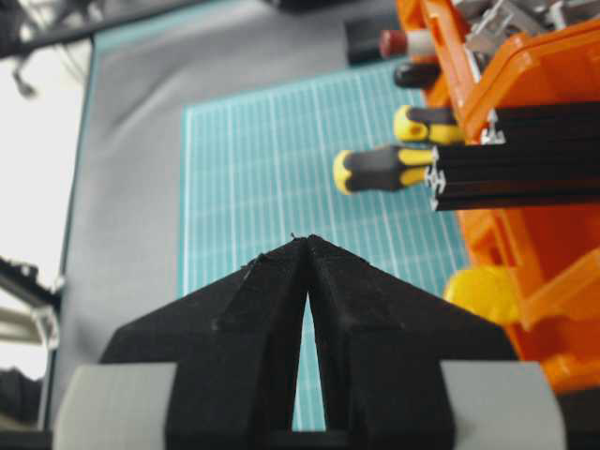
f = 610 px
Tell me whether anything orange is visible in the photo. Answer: Yes, there is.
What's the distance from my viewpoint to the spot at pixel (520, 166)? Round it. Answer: ~24 cm
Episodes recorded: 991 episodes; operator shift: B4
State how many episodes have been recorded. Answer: 991 episodes
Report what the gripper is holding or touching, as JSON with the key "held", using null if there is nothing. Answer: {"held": null}
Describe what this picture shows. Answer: A black gripper points over a green gridded mat on a grey surface, with yellow-and-black handles, black bars and orange plastic containers on the right.
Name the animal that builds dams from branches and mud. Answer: Beavers build dams from branches and mud.
